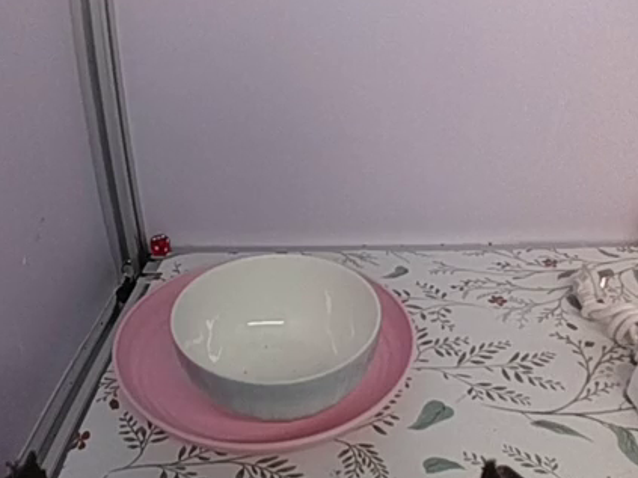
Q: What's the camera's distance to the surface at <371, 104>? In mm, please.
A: 460 millimetres
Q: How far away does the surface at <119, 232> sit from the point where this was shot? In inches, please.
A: 19.4 inches
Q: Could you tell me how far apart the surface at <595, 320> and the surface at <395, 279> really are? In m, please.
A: 0.172 metres
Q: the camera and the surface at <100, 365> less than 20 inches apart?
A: Yep
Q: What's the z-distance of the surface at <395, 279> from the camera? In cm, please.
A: 43.7 centimetres
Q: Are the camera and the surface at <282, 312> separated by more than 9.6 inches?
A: Yep
